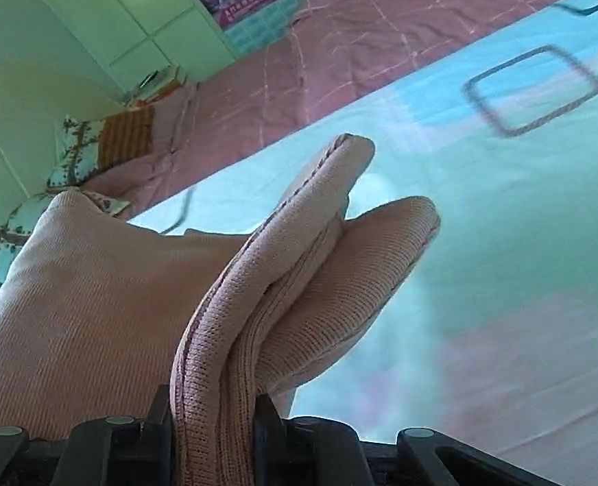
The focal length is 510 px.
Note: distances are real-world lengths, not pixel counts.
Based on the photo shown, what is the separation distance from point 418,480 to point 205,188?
0.52m

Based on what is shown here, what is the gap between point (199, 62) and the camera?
2.39 meters

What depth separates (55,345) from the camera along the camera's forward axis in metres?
0.14

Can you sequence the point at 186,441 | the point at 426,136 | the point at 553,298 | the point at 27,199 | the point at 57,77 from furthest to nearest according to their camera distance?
the point at 57,77, the point at 27,199, the point at 426,136, the point at 553,298, the point at 186,441

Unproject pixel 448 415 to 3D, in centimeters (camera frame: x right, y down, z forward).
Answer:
(7.8, 8.5, 24.3)

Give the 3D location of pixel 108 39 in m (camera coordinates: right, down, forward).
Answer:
(-0.902, -1.026, 2.272)

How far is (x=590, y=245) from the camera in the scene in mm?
265

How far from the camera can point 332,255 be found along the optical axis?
14.5 centimetres

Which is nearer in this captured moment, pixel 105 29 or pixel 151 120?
pixel 151 120

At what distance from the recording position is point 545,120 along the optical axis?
1.178ft

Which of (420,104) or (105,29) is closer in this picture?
(420,104)

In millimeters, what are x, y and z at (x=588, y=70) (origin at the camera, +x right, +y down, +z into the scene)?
(250, -146, 368)

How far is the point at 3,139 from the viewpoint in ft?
4.82

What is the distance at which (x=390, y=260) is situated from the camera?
0.14 m

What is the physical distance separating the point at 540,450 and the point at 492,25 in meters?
0.99

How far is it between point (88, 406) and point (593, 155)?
13.27 inches

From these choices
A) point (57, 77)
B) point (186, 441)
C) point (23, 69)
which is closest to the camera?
point (186, 441)

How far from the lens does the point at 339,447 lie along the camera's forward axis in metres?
0.09

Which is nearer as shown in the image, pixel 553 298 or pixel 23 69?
pixel 553 298

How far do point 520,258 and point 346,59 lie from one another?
1.02m

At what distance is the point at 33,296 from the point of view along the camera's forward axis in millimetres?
158

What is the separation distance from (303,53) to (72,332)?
1461mm

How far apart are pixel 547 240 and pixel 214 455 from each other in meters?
0.25
